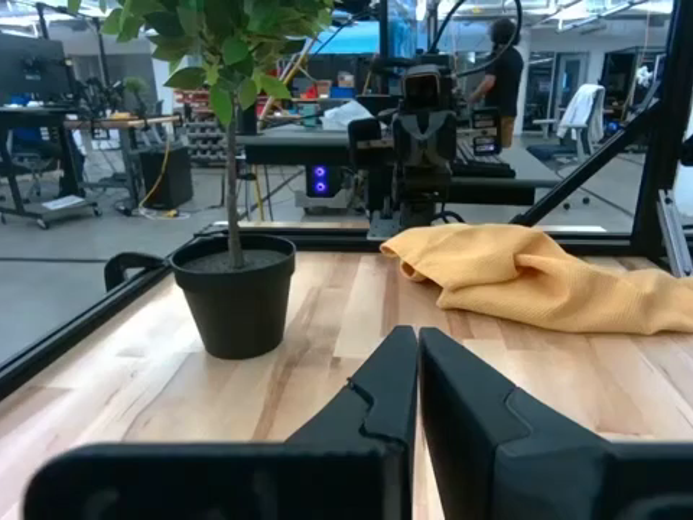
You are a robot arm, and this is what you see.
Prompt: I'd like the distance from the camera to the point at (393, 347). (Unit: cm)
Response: Depth: 9 cm.

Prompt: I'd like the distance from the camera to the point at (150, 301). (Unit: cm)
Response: Depth: 64 cm.

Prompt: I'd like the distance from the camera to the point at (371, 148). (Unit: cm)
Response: Depth: 61 cm.

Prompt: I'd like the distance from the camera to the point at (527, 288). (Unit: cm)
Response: Depth: 60 cm.

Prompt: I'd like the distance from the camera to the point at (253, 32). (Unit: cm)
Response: Depth: 40 cm.

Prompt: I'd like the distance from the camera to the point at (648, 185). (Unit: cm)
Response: Depth: 75 cm.

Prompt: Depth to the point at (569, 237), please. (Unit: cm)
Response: 82 cm.

